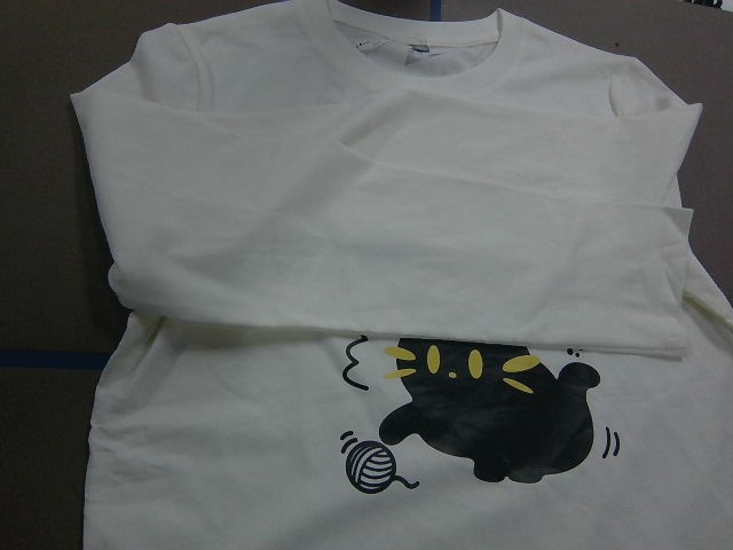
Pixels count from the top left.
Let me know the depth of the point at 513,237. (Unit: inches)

The point at 513,237 sits about 16.2 inches away.

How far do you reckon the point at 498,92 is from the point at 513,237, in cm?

Somewhere around 13.8 centimetres.

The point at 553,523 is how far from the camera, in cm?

About 33.9 centimetres.

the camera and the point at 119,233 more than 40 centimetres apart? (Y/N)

N

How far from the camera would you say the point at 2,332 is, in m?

Looks like 0.311 metres.

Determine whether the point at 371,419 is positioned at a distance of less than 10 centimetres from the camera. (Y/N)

N

